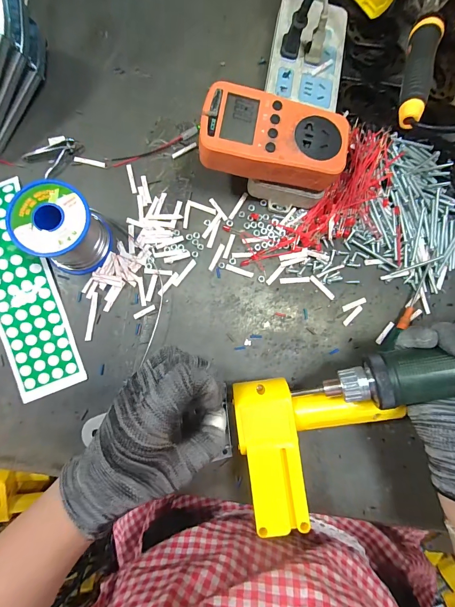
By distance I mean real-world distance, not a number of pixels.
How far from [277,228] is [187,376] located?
190 millimetres

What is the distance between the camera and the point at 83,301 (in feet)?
0.984

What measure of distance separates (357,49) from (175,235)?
290 mm

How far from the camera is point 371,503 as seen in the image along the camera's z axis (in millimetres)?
293

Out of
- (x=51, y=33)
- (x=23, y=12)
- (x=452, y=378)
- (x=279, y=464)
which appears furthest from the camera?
(x=51, y=33)

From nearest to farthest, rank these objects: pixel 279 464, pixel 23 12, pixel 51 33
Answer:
pixel 279 464, pixel 23 12, pixel 51 33

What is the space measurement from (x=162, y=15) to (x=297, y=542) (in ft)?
1.906

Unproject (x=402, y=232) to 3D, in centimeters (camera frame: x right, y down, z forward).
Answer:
(18.8, -7.6, 32.3)

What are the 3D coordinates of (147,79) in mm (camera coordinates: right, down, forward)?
(-91, -255, 342)

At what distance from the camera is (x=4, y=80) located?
0.938ft

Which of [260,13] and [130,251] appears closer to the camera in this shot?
[130,251]

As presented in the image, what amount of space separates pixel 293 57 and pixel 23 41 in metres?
0.266

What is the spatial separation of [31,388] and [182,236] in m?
0.207

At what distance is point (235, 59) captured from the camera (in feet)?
1.157

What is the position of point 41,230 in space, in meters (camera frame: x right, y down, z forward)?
(-0.153, -0.060, 0.247)

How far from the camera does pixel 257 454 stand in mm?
243

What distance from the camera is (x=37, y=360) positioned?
29.1 cm

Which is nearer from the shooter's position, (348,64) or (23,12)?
(23,12)

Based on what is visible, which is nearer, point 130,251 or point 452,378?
point 452,378

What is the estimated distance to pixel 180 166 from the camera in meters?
0.326

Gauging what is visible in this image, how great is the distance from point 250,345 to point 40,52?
37.2 centimetres

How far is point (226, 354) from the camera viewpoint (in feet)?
0.984

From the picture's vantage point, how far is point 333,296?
31.5cm
